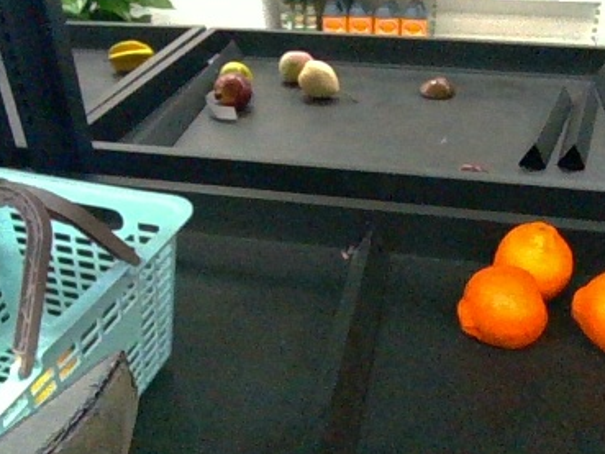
Identify whichever of the spot at (327, 423) and the spot at (158, 348) lies farther from the camera. -> the spot at (158, 348)
Quick one: depth of the oranges located at (545, 281)? Answer in inches. -> 29 in
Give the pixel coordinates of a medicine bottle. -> I can't find the medicine bottle in this picture.
